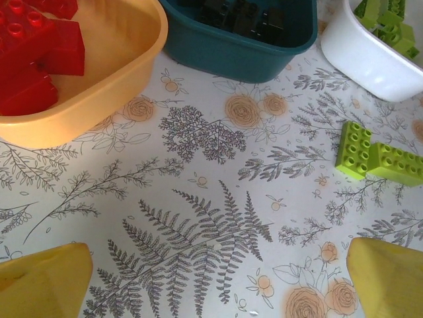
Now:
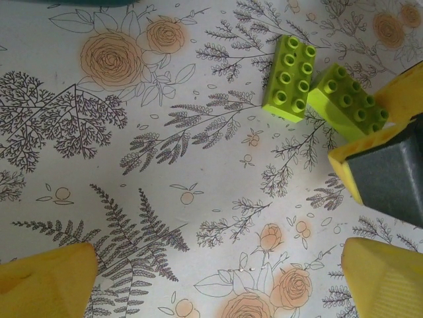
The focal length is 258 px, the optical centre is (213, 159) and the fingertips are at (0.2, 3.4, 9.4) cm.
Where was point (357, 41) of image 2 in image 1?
[400, 135]
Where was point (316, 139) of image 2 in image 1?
[366, 193]
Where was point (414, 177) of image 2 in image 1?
out of view
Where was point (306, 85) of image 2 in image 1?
[366, 155]
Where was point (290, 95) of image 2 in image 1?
[356, 160]
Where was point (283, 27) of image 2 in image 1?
[348, 115]
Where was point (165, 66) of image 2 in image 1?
[272, 122]
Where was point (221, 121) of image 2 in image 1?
[302, 163]
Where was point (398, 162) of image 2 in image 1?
out of view
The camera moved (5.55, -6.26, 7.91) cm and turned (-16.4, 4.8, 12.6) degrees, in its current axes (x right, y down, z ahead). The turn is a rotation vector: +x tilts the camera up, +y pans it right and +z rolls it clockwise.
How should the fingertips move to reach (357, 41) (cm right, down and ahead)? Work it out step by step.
Same point in image 1: (400, 135)
Lens distortion: small, but the shift is too small to rely on once the turn is undone
Estimated depth ≈ 23.7 cm
Right of the camera ≈ 13.4 cm
Down from the camera ≈ -11.0 cm
Offset = (right, down, depth) − fingertips = (13.4, -11.0, 23.7) − (0.2, 3.4, 9.4) = (13.2, -14.4, 14.3) cm
Between the fingers? no
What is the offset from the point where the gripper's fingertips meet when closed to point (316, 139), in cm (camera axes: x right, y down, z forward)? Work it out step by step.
Same point in image 1: (366, 193)
Lens distortion: small
With the camera's turn undone = (366, 193) rotated by (16.4, -4.8, -12.6) degrees = (337, 88)
Parallax in y = 88 − 139 = -51 px
Pixels from centre = 88 − 159 = -71 px
Depth = (focal length × move down − pixels from centre × move ahead) / parallax = (258 × (-6.26) − (-71) × 7.91) / (-51) = (-1615.08 − (-561.61)) / (-51) = -1053.47 / (-51) = 20.7 cm
Right of the camera = (x − centre x) × depth / focal length = (316 − 213) × 20.7 / 258 = 8.3 cm
Down from the camera = (y − centre y) × depth / focal length = (139 − 159) × 20.7 / 258 = -1.6 cm
Offset = (right, down, depth) − fingertips = (8.3, -1.6, 20.7) − (0.2, 3.4, 9.4) = (8.1, -5.0, 11.3) cm
Between the fingers? no
